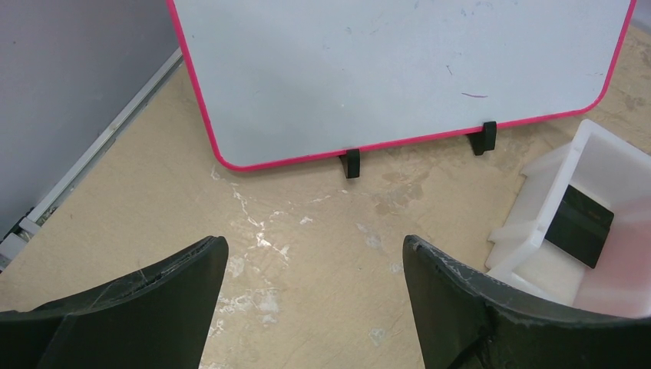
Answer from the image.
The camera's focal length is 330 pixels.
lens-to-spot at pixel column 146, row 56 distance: 38.7 cm
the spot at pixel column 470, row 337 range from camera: 7.9 cm
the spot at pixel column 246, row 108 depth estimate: 30.2 cm
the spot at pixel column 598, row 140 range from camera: 30.4 cm
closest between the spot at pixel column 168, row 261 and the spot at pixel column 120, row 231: the spot at pixel column 168, row 261
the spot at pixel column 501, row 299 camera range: 7.7 cm
